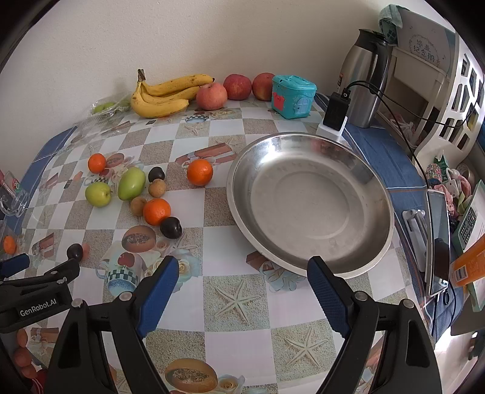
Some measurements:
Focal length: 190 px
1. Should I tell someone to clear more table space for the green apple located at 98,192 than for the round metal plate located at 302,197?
No
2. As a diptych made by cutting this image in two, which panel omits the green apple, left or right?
Right
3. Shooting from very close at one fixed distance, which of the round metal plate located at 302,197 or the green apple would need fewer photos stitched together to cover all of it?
The green apple
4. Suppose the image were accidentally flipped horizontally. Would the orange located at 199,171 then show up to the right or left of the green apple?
Left
